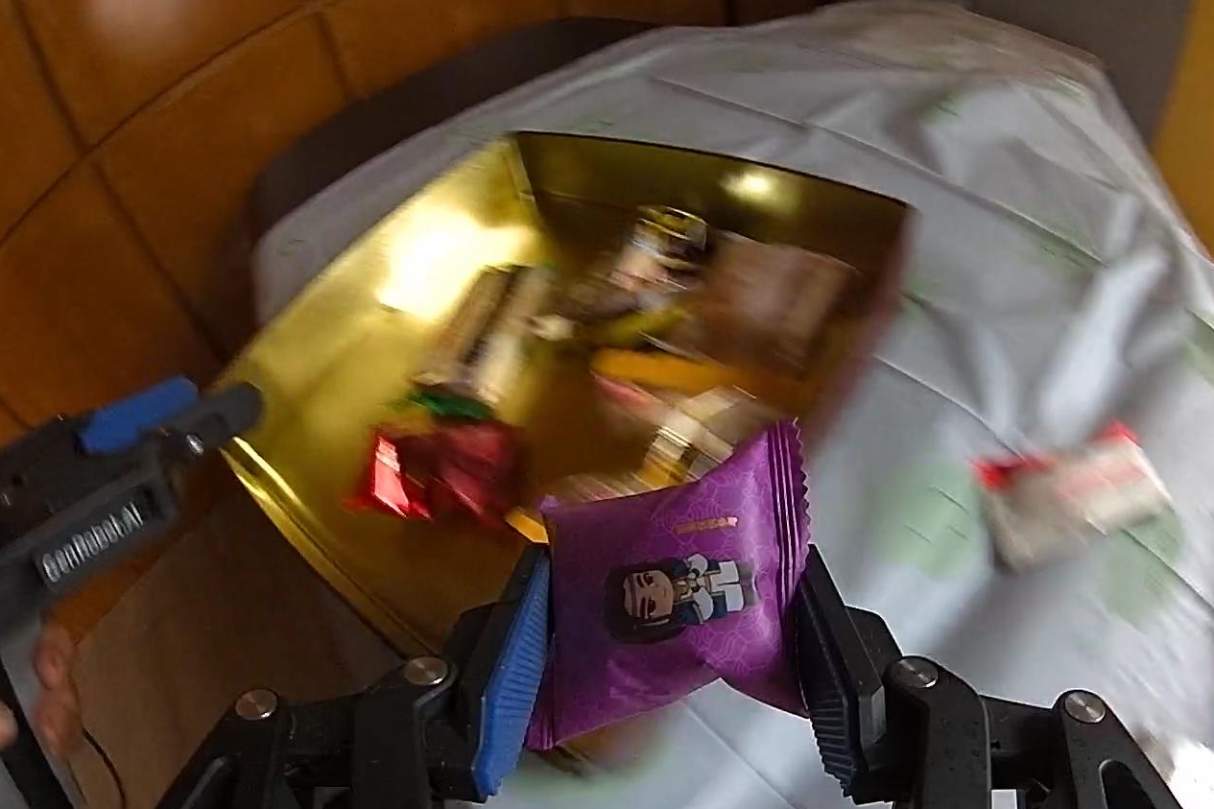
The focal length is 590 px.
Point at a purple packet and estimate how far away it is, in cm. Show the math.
Location: (672, 529)
Endpoints: (551, 601), (804, 567)
Size in the image = sqrt((804 - 551)^2 + (601 - 567)^2) = 255 px
Actual size: about 4.8 cm
Depth = focal length * actual size / size in the image = 590 * 4.8 / 255 = 11.1 cm
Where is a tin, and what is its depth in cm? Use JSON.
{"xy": [336, 328], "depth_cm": 30.7}
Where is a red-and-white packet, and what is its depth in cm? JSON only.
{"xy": [1074, 489], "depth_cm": 19.5}
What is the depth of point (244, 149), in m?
0.614
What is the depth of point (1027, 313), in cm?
26.5
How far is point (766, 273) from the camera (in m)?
0.262
